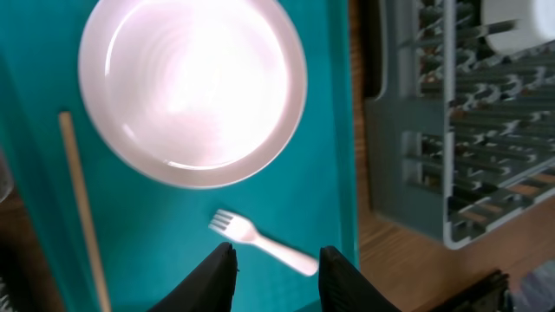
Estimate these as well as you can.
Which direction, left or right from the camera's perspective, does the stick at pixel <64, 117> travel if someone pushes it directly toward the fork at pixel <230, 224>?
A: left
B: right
B
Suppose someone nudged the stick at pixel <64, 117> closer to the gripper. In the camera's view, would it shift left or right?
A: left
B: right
B
